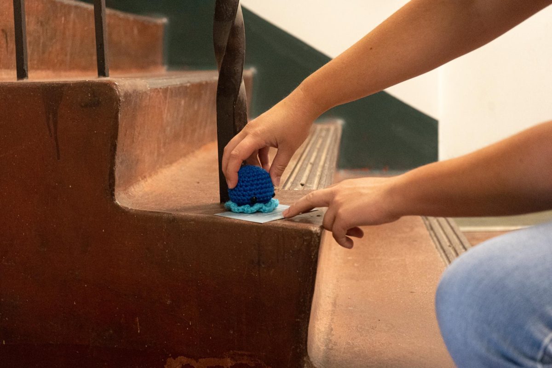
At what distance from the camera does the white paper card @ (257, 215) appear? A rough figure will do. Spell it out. One thousand one hundred thirty-four millimetres.
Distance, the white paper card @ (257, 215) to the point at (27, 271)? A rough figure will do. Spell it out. Three hundred sixty-eight millimetres.
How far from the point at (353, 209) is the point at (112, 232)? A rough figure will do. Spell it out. Three hundred seventy millimetres.
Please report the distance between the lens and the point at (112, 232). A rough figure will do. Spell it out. One thousand one hundred fifty-seven millimetres.
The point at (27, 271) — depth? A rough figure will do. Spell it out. One thousand one hundred ninety-eight millimetres.
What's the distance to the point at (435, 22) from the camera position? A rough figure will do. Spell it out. One thousand one hundred eight millimetres.
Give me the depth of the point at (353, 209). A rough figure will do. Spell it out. One thousand nineteen millimetres.
